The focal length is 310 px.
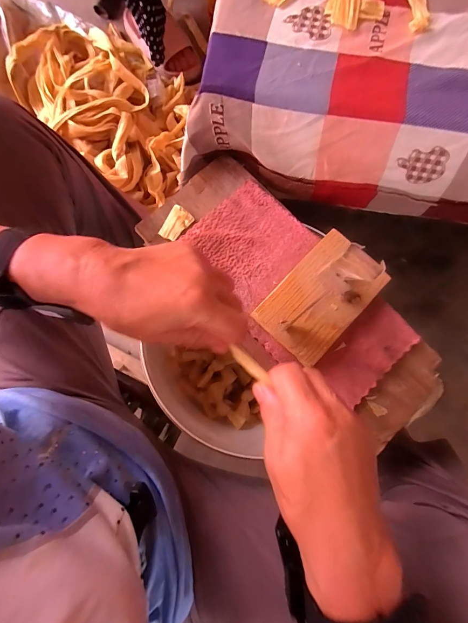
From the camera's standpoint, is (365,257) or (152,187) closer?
(365,257)

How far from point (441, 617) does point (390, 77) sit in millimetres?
484

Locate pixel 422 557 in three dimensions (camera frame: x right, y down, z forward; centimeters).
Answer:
(15.9, 20.8, 26.5)

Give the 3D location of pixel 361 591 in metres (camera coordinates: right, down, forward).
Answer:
(0.069, 0.152, 0.169)

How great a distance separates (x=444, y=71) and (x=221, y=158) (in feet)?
0.843

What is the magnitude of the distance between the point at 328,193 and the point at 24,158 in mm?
355

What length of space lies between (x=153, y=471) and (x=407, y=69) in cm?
49.7

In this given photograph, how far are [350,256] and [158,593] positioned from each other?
13.43 inches

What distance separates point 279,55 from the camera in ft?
1.086

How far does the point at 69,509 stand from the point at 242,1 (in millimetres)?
519

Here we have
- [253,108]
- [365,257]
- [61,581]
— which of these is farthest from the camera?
[253,108]

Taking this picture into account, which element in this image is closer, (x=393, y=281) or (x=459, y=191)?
(x=459, y=191)

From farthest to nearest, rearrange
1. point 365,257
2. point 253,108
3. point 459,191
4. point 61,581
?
point 459,191
point 253,108
point 365,257
point 61,581

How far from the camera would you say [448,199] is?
0.383 m

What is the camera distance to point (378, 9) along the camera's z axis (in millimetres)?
339

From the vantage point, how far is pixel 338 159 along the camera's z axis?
0.360 meters

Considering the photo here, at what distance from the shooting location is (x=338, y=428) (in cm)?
19.4

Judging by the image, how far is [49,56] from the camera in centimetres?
63.7

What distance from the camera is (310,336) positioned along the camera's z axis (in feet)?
1.148

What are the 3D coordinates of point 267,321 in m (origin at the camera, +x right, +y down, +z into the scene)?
(0.037, 0.012, 0.353)

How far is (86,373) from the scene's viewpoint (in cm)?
39.2

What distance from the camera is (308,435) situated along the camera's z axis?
0.195m

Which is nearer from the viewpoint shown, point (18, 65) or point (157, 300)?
point (157, 300)
